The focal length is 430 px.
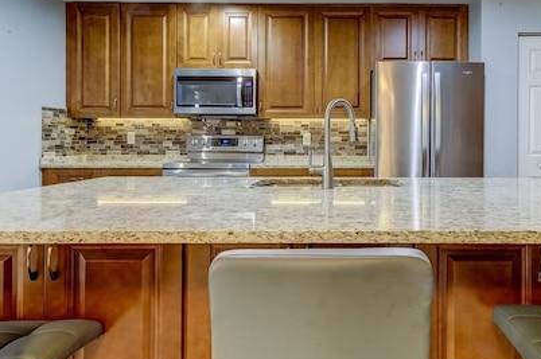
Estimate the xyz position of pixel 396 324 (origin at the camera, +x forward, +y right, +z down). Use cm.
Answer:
(77, 22, 25)

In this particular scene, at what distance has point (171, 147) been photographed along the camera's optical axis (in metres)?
4.14

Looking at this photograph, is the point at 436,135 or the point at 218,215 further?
the point at 436,135

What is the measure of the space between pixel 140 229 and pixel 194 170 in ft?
8.74

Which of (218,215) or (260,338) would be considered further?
(218,215)

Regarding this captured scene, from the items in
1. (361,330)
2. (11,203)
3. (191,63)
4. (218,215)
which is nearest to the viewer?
(361,330)

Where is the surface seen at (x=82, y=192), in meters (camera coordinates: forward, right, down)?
(1.61, -0.67, 0.04)

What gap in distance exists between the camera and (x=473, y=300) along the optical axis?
1.18m

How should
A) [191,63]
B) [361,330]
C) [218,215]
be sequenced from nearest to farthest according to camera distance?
[361,330] < [218,215] < [191,63]

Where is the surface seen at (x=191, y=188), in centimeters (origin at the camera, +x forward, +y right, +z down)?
(170, -30, 3)

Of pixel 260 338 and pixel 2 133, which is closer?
pixel 260 338

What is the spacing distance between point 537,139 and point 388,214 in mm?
2910

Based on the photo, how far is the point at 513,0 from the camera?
3.19 m

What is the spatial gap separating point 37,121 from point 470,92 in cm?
350

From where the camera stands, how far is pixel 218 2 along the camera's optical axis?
3.67 m

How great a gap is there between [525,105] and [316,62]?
1755 millimetres

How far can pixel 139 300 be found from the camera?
1.22 meters

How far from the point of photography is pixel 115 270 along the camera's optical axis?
1.22 meters

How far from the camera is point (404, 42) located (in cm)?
357

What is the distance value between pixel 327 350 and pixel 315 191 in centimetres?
93

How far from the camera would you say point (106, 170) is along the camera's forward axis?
356cm

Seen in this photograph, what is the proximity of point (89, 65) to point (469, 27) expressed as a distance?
3352mm

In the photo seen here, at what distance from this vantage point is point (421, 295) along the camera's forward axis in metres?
0.76
